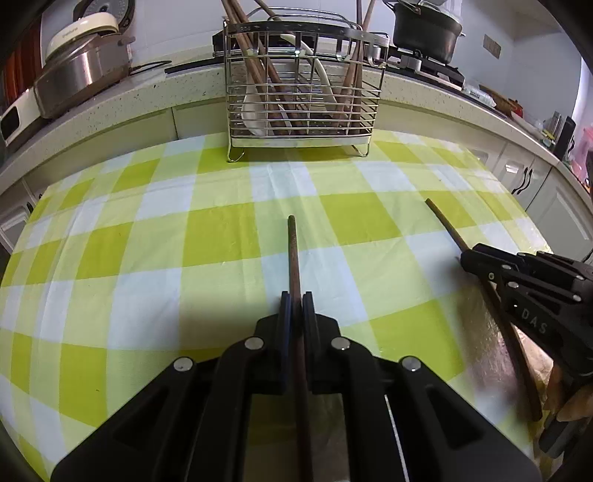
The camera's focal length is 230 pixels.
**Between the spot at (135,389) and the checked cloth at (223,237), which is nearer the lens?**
The spot at (135,389).

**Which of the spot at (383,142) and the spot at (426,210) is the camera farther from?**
The spot at (383,142).

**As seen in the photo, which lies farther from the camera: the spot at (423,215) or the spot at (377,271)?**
The spot at (423,215).

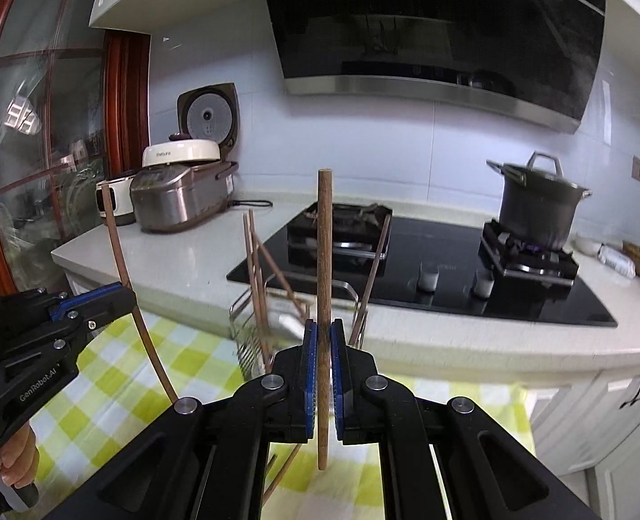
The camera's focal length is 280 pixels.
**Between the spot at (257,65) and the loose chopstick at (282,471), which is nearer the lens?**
The loose chopstick at (282,471).

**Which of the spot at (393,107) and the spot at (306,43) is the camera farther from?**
The spot at (393,107).

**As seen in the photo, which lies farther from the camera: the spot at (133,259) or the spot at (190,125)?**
The spot at (190,125).

